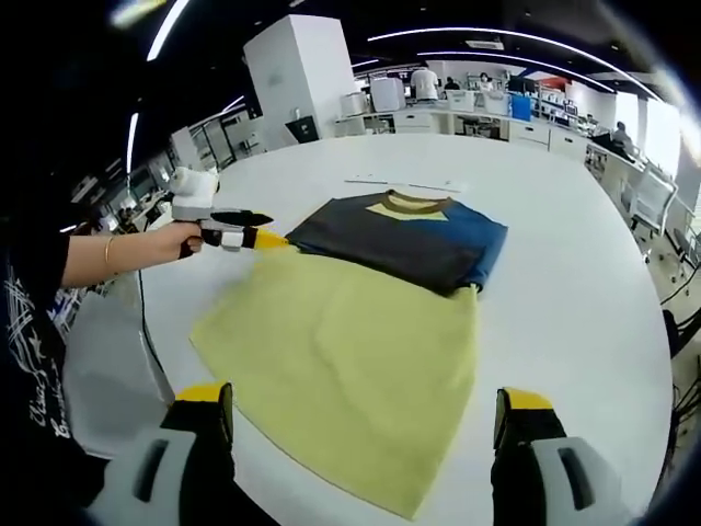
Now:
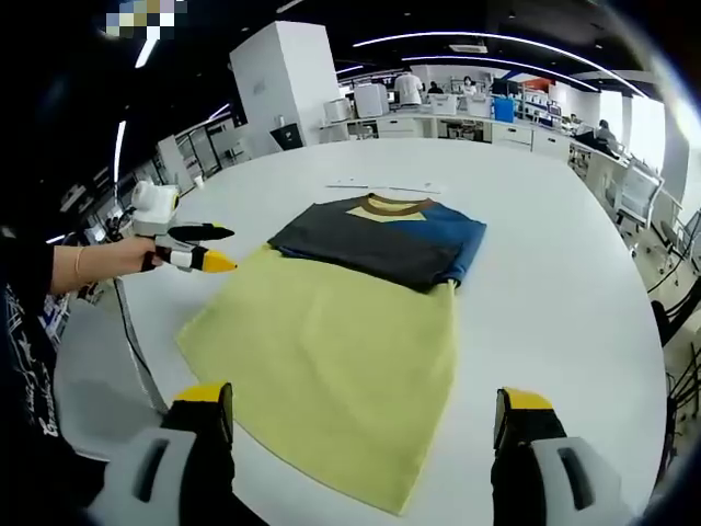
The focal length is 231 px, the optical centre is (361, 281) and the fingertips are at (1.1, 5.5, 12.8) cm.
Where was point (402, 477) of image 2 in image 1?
[417, 483]
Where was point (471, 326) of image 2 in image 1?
[492, 332]
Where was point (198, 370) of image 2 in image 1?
[213, 366]
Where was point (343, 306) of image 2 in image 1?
[363, 307]
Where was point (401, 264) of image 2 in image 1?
[423, 265]
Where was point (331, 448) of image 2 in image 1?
[346, 451]
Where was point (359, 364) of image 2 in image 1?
[378, 367]
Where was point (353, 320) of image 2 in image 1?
[373, 322]
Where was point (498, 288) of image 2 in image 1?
[519, 294]
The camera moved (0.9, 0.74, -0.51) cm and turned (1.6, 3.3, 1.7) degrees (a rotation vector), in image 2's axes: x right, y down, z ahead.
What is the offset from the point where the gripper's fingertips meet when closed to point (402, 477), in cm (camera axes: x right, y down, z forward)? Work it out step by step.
Same point in image 1: (417, 483)
Lens distortion: too large to triangulate
Depth by eye ≈ 12.5 cm
Right of the camera ≈ 3.1 cm
Down from the camera ≈ 14.9 cm
Offset = (right, down, depth) − fingertips = (3.1, 14.9, 12.5) − (1.1, 5.5, 12.8) = (2.0, 9.4, -0.3) cm
Between the fingers? no
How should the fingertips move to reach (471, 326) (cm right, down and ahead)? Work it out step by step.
Same point in image 1: (492, 332)
Lens distortion: too large to triangulate
Depth by eye ≈ 21.2 cm
Right of the camera ≈ 11.2 cm
Down from the camera ≈ 4.6 cm
Offset = (right, down, depth) − fingertips = (11.2, 4.6, 21.2) − (1.1, 5.5, 12.8) = (10.1, -0.9, 8.4) cm
Between the fingers? no
